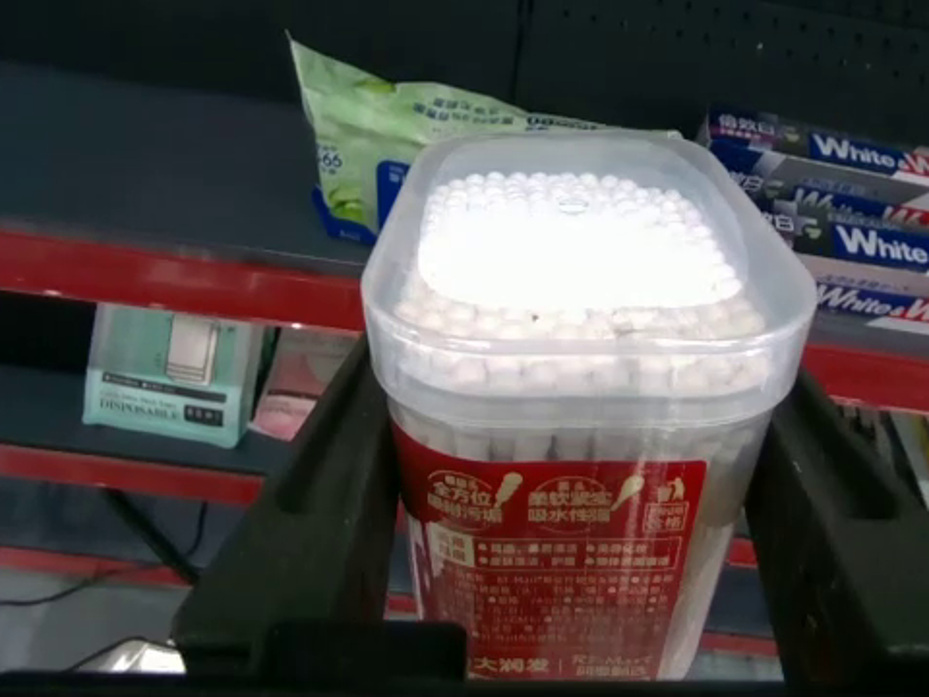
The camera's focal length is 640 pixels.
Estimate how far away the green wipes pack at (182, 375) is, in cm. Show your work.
True size ≈ 18.2 cm
Opposite edges: (90, 361), (253, 387)
Size in pixels = √((253 − 90)² + (387 − 361)²) = 165 px
Depth = focal length × true size ÷ size in pixels = 640 × 18.2 ÷ 165 = 70.6 cm
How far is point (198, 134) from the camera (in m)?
0.436
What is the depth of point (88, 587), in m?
1.094
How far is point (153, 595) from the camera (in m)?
1.090
